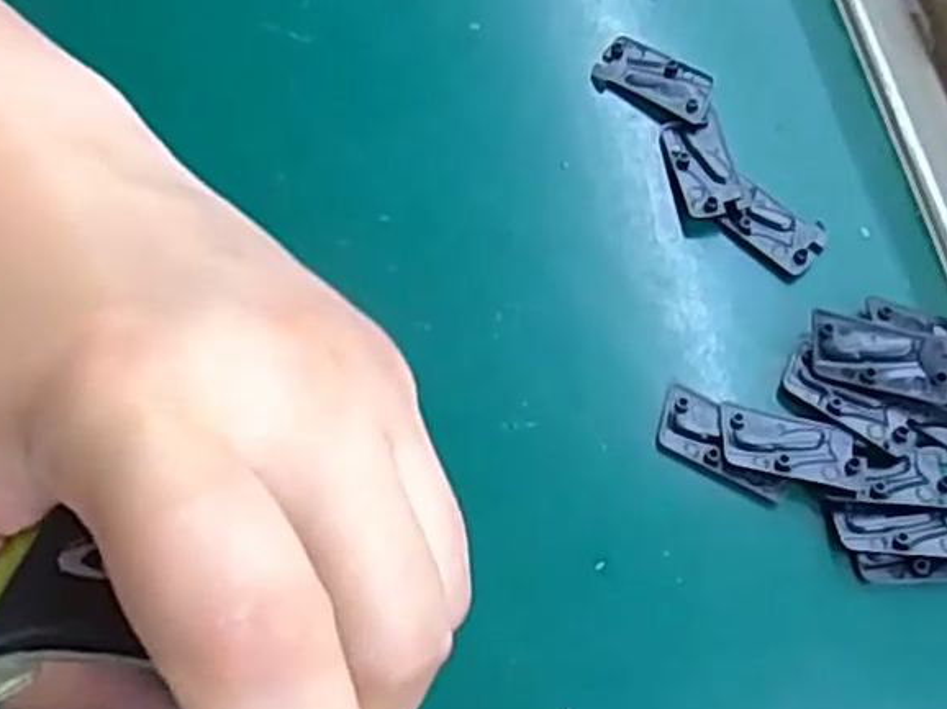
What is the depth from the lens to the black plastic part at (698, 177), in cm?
27.4
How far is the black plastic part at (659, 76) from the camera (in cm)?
28.4
